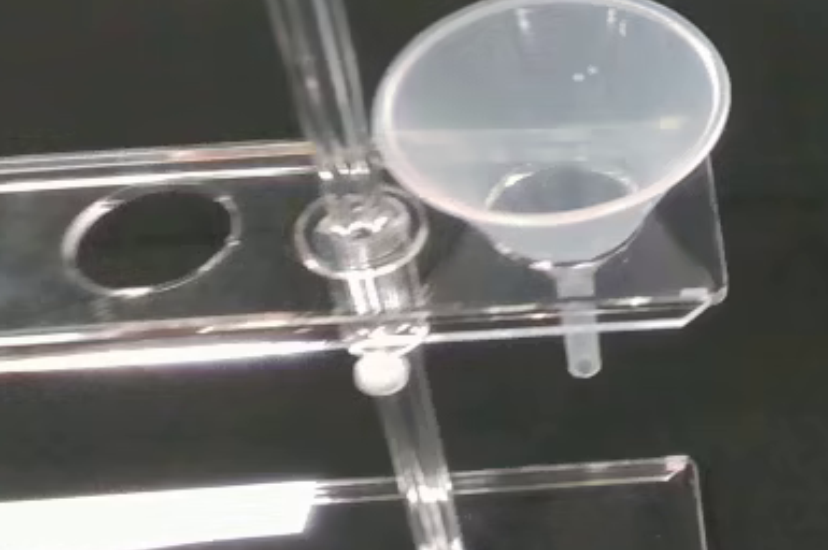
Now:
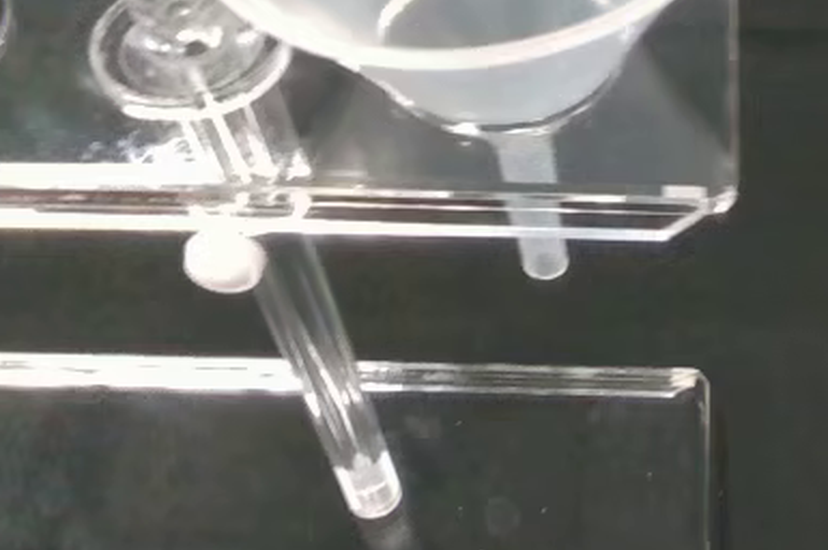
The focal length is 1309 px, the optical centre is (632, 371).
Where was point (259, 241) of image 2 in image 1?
[401, 357]
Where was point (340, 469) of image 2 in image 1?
[424, 549]
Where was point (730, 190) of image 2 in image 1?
[723, 288]
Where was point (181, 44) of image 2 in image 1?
[354, 230]
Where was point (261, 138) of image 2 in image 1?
[409, 286]
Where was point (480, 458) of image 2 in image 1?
[524, 539]
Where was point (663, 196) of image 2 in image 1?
[678, 296]
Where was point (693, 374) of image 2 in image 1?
[684, 460]
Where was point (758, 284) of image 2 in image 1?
[725, 391]
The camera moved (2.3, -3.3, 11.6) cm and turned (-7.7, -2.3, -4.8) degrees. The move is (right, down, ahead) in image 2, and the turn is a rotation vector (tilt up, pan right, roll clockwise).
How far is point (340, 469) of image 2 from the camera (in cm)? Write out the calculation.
Same point in image 1: (424, 549)
Lens distortion: small
Without the rotation = (424, 549) rotated by (7.7, 2.3, 4.8) degrees = (472, 356)
Parallax in x = 472 - 340 = 132 px
Pixels from centre = 472 - 632 = -160 px
Depth = (focal length * move right - pixels from centre * move ahead) / parallax = (1309 * 2.3 - (-160) * 11.6) / 132 = (3010.7 - (-1856)) / 132 = 4866.7 / 132 = 36.9 cm
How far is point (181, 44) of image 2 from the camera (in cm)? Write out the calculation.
Same point in image 1: (354, 230)
Lens distortion: small
Without the rotation = (354, 230) rotated by (7.7, 2.3, 4.8) degrees = (423, 29)
Parallax in x = 423 - 181 = 242 px
Pixels from centre = 423 - 632 = -209 px
Depth = (focal length * move right - pixels from centre * move ahead) / parallax = (1309 * 2.3 - (-209) * 11.6) / 242 = (3010.7 - (-2424.4)) / 242 = 5435.1 / 242 = 22.5 cm
